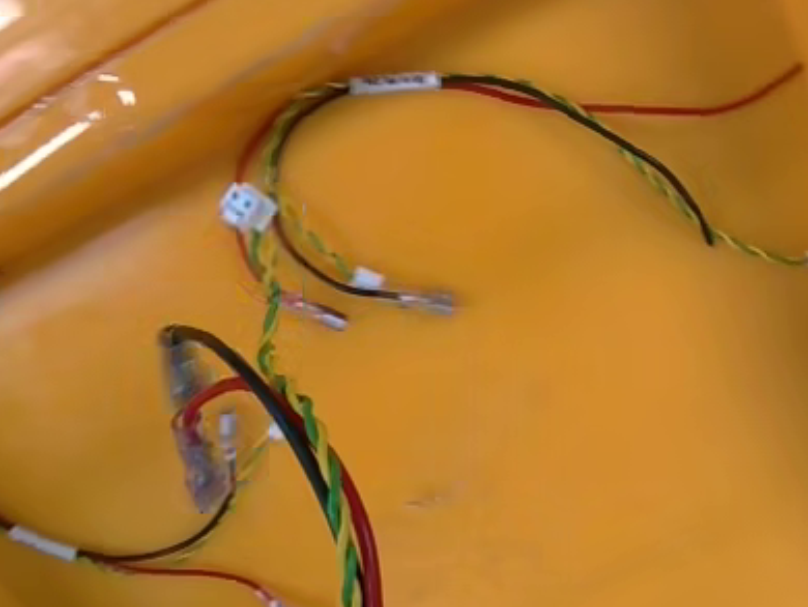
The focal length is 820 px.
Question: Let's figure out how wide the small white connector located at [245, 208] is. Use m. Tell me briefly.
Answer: Somewhere near 0.015m.

